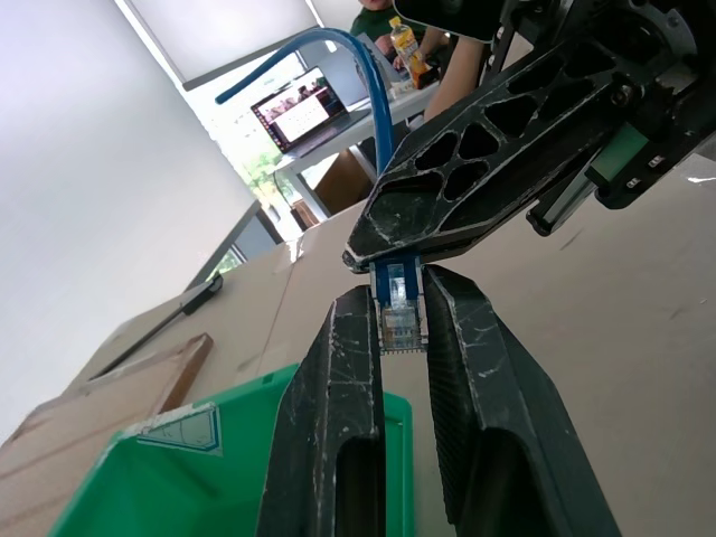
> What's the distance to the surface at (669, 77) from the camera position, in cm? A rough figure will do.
about 9 centimetres
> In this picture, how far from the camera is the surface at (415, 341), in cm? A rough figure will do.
about 9 centimetres
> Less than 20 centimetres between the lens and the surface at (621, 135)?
yes
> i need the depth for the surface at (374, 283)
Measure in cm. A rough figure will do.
about 9 centimetres
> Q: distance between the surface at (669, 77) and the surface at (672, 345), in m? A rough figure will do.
about 0.16 metres
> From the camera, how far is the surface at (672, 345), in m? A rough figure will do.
about 0.20 metres
